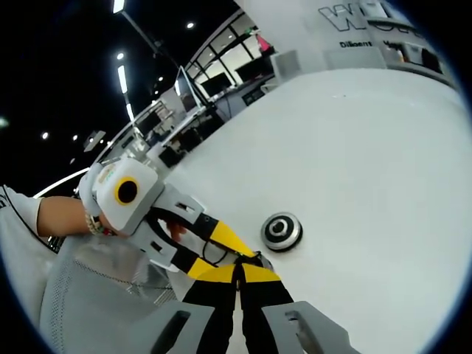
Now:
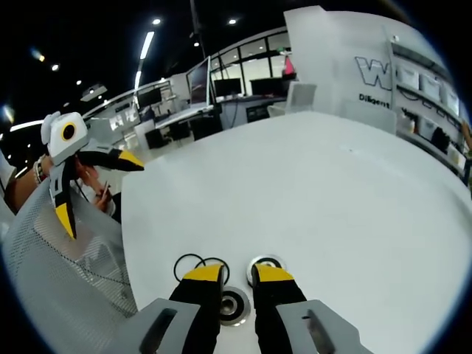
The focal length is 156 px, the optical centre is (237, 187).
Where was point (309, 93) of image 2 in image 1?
[292, 59]
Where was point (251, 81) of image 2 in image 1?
[237, 70]
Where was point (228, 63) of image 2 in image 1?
[208, 63]
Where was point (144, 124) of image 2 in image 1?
[154, 147]
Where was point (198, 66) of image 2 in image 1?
[177, 78]
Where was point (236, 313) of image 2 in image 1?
hidden
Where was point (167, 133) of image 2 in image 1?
[179, 147]
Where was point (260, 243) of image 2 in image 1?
[275, 209]
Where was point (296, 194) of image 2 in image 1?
[300, 154]
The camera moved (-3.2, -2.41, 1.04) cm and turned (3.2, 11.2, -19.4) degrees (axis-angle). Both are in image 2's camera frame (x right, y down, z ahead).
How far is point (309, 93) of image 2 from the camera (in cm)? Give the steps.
Match in image 1: (292, 59)
Lens distortion: too large to triangulate
Estimated depth ≈ 137.3 cm
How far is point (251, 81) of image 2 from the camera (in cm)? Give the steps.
Match in image 1: (237, 70)
Lens distortion: too large to triangulate
Estimated depth ≈ 302.0 cm
